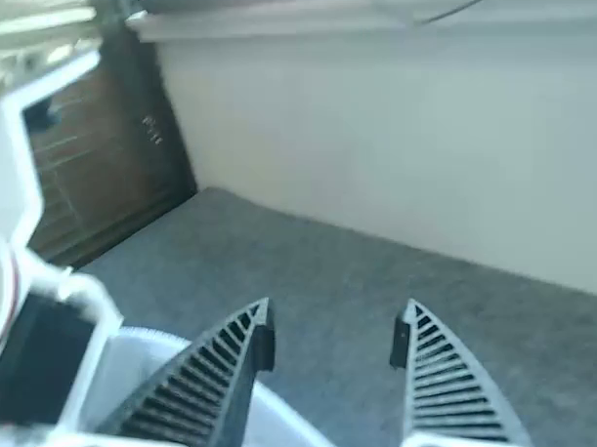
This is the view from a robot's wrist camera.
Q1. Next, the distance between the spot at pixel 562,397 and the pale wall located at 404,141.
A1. 0.254 m

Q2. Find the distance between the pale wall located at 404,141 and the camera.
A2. 0.426 m

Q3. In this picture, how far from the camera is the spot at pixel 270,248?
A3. 0.582 m

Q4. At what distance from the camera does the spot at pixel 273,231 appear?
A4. 0.611 m

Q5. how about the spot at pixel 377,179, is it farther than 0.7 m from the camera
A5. no

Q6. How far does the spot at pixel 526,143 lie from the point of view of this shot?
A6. 0.358 m

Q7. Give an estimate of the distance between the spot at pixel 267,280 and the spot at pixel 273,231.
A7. 0.101 m

